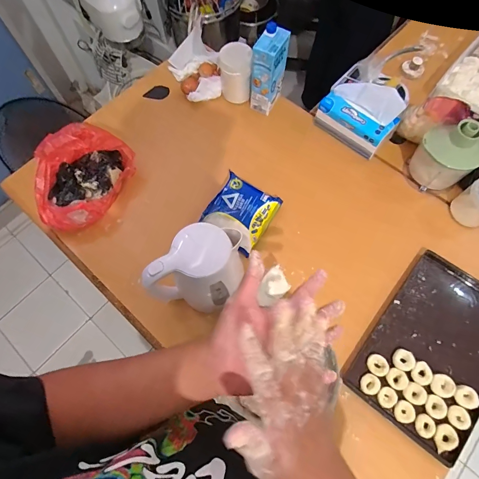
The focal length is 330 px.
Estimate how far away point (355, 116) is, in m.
0.782
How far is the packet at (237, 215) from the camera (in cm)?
77.7
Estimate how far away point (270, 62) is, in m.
0.806
